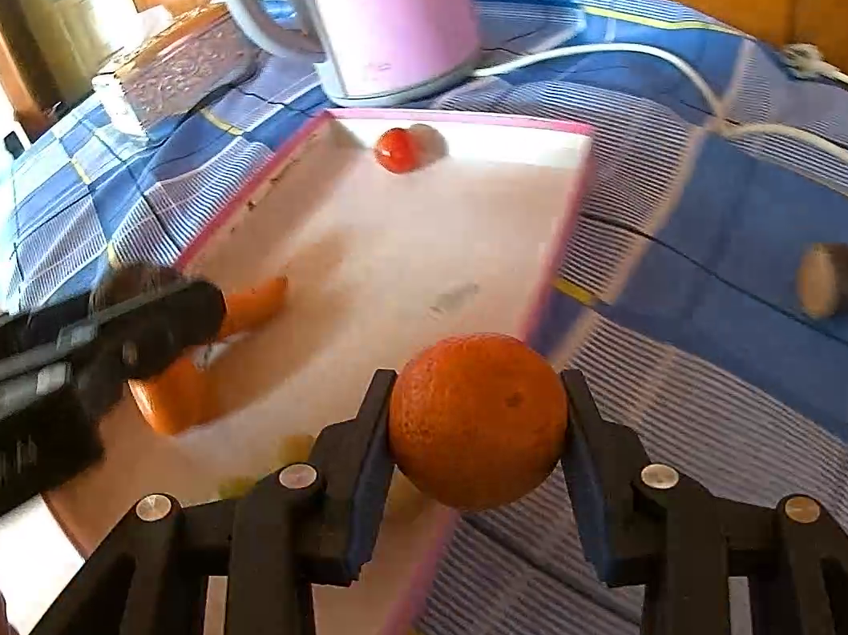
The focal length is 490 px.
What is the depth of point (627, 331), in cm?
20.5
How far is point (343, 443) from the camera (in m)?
0.088
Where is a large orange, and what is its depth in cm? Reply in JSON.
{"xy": [476, 405], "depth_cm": 9.1}
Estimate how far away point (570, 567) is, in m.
0.138
